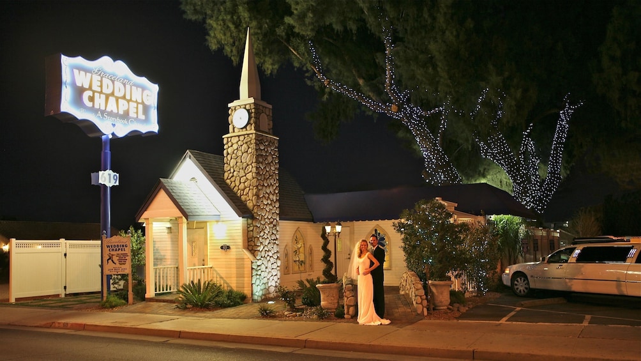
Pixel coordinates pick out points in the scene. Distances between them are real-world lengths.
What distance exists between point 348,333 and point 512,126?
896 inches

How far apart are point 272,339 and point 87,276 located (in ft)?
42.4

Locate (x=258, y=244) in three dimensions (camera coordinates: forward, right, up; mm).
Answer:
(18406, -1961, -2032)

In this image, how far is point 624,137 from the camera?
30.3 m

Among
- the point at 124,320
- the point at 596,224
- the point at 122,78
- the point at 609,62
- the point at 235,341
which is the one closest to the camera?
the point at 235,341

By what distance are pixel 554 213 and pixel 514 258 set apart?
25.3m

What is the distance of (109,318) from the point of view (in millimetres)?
15008

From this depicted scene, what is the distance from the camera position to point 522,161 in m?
32.3

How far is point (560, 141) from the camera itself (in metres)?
32.3

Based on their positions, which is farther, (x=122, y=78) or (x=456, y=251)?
(x=122, y=78)

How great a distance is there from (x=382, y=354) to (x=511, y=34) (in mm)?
22893

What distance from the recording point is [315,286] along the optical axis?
1530cm

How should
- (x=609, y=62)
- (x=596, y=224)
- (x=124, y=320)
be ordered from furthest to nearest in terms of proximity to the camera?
(x=596, y=224)
(x=609, y=62)
(x=124, y=320)

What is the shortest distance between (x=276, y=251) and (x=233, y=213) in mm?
2158

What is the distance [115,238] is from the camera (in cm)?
1756

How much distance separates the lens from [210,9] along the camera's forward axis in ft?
110

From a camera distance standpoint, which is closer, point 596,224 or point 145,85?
point 145,85

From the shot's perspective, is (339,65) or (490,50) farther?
(339,65)

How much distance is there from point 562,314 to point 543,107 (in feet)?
68.9

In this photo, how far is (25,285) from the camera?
786 inches

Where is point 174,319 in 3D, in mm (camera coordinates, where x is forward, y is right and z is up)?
(14602, -3683, -3497)

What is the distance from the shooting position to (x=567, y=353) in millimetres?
9344

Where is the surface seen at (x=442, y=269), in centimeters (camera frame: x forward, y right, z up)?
(1472, 311, -227)
